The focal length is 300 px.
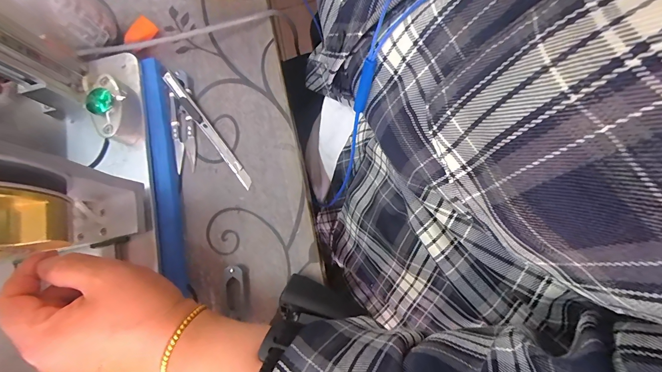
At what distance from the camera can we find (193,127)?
29.4 centimetres

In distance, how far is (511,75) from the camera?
0.294ft

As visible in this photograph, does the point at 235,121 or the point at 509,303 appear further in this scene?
the point at 235,121

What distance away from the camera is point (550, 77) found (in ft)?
0.259

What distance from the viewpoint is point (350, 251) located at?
31.0 cm

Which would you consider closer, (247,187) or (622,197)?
(622,197)

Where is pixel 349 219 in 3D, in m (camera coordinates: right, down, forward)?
(0.018, 0.033, 0.294)

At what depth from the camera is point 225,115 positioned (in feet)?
0.984

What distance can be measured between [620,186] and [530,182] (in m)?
0.022

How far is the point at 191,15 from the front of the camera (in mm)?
320

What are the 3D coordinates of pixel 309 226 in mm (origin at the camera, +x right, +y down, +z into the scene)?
(-20, 37, 275)

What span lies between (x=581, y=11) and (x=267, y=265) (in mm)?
258

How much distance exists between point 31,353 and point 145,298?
6.4 cm

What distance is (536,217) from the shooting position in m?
0.096

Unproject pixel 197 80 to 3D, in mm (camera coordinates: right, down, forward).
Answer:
(-135, -107, 306)

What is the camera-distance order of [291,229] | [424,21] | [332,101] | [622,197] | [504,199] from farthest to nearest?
[332,101] > [291,229] > [424,21] > [504,199] > [622,197]

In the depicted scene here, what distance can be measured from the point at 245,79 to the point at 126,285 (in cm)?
20.8

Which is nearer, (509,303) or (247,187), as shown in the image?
(509,303)

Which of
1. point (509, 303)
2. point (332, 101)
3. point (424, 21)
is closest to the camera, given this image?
point (424, 21)

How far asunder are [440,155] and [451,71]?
0.034 metres

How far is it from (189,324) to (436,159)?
0.188 m

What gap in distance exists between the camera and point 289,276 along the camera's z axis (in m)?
0.267

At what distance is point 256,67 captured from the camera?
1.002 feet
